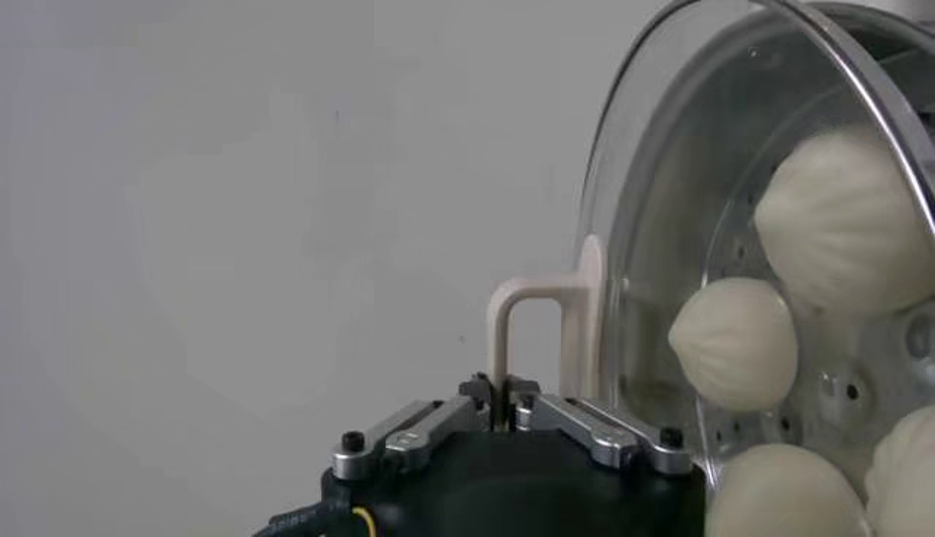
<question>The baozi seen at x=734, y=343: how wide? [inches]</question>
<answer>Probably around 2.5 inches.</answer>
